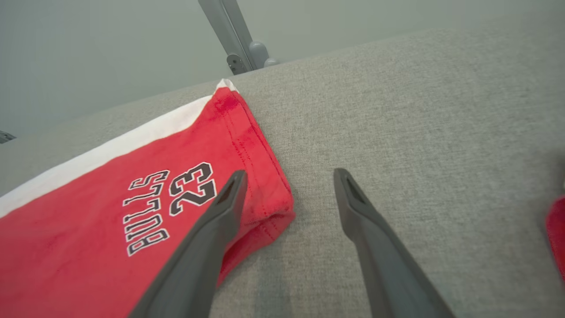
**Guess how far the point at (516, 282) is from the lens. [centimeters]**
It's about 8.7 centimeters away.

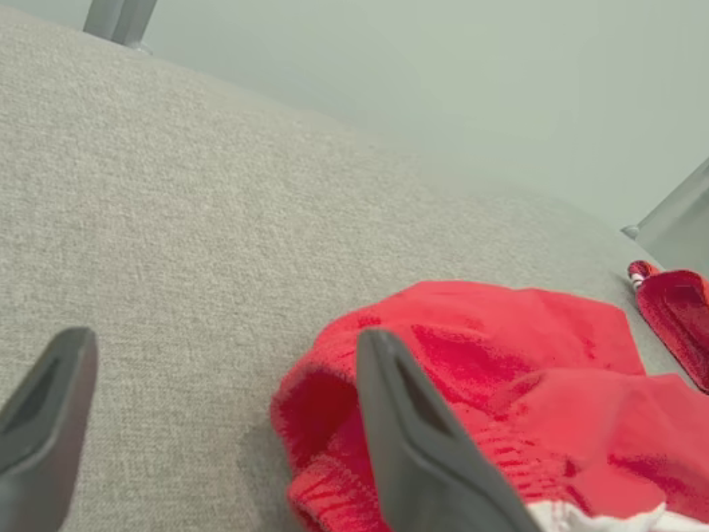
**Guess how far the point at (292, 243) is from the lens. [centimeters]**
It's about 30.0 centimeters away.

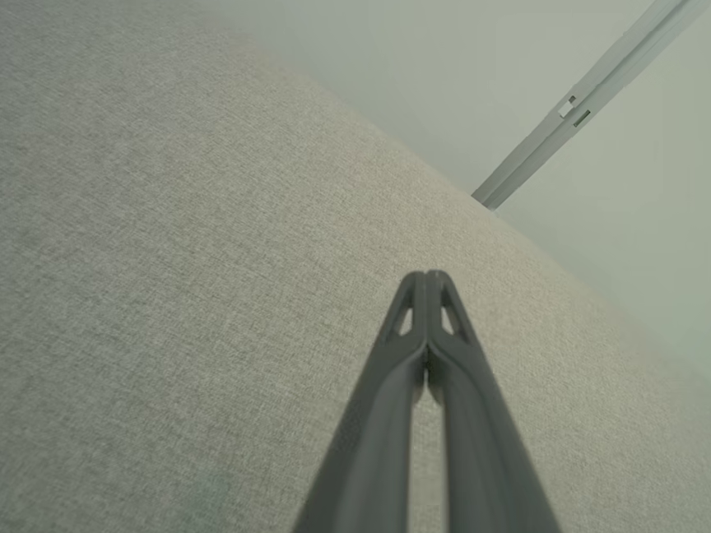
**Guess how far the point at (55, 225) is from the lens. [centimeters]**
It's about 19.1 centimeters away.

